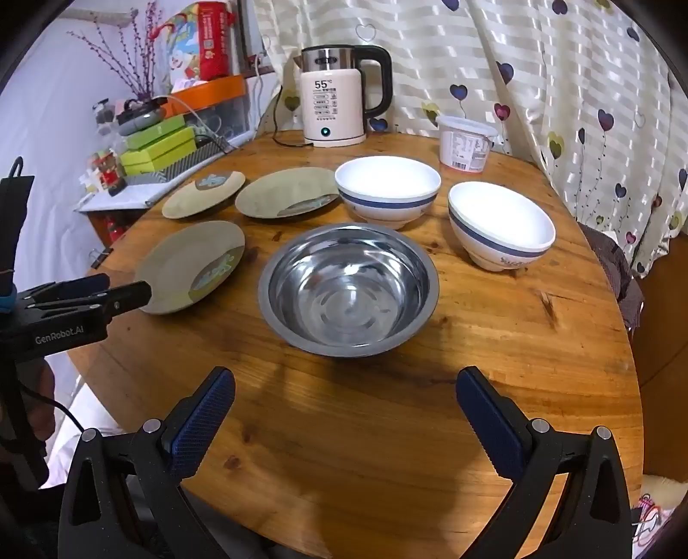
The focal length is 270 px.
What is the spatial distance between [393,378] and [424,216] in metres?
0.210

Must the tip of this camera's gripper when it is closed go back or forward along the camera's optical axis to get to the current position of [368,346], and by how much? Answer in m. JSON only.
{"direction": "forward", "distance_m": 0.020}

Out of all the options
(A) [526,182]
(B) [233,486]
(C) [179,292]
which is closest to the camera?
(B) [233,486]

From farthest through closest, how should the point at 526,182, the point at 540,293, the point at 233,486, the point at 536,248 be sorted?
the point at 526,182, the point at 540,293, the point at 536,248, the point at 233,486

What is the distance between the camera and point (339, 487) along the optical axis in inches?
4.95

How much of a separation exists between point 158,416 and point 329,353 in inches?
5.98

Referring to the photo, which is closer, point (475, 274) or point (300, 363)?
point (300, 363)

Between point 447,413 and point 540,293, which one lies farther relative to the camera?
point 540,293

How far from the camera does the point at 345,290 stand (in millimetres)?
226

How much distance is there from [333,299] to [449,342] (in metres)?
0.101

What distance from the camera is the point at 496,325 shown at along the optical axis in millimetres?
195

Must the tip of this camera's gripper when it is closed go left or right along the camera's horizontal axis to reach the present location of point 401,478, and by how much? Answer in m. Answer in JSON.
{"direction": "right", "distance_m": 0.033}

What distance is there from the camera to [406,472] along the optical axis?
0.424 ft

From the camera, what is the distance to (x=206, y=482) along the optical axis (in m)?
0.124

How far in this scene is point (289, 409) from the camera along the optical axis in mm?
162

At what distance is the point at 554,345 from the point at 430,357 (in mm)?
121

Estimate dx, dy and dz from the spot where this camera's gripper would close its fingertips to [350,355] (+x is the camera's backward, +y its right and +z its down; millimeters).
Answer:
(-15, 3, -1)

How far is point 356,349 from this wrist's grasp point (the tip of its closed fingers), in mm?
20

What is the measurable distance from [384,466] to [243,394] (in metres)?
0.107

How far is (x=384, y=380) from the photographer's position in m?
0.173

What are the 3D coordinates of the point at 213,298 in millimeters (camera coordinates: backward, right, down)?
(-234, -126, 6)

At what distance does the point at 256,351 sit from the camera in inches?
7.62

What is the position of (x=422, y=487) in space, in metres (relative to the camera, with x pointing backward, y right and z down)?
(-0.121, 0.047, 0.117)

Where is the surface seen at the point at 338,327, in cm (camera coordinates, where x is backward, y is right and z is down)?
(-20.2, -0.4, 2.7)

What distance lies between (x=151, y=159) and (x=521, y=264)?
0.742 metres

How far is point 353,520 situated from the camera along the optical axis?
111 mm
